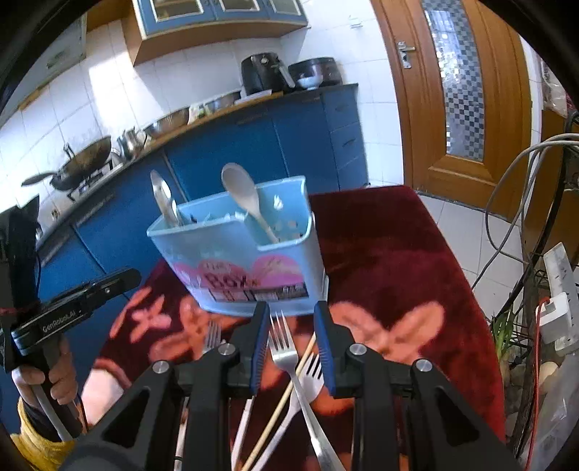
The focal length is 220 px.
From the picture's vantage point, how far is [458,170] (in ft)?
3.389

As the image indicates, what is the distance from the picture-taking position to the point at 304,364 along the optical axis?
7.95 inches

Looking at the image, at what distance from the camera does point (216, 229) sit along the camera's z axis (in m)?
0.193

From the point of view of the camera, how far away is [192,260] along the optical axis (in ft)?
0.749

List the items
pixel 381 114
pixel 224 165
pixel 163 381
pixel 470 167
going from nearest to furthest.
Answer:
pixel 163 381
pixel 224 165
pixel 470 167
pixel 381 114

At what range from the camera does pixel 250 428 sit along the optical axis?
159 mm

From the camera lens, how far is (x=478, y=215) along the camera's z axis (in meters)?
1.030

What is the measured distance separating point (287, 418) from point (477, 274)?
1084 mm

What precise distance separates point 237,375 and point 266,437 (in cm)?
14.7

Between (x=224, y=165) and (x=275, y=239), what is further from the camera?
(x=224, y=165)

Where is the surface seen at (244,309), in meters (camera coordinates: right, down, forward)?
(-0.058, 0.073, 0.272)

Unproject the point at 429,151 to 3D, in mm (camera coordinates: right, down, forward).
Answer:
(884, -637, 1106)

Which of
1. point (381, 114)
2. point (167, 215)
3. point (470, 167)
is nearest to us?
point (167, 215)

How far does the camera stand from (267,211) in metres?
0.244

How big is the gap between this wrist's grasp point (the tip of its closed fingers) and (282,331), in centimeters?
12.5

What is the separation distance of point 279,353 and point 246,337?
14.8 centimetres

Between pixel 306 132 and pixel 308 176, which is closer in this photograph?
pixel 306 132

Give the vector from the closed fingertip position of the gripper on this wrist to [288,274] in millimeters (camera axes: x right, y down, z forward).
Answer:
(-3, -14, 93)

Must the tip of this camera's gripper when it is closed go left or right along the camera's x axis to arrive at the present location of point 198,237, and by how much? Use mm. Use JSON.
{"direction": "left", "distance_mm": 90}

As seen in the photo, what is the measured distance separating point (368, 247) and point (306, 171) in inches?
34.22

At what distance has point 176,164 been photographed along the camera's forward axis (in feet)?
2.048

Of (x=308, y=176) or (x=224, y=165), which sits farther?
(x=308, y=176)

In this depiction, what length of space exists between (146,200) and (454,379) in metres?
0.812

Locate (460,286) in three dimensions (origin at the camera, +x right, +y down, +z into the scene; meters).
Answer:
(0.214, 0.044, 0.216)

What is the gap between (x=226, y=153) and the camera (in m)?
0.742

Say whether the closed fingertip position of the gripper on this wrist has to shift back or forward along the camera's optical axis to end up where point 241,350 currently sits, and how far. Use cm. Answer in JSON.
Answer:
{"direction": "back", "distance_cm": 4.9}

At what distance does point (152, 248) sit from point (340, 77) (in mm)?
1446
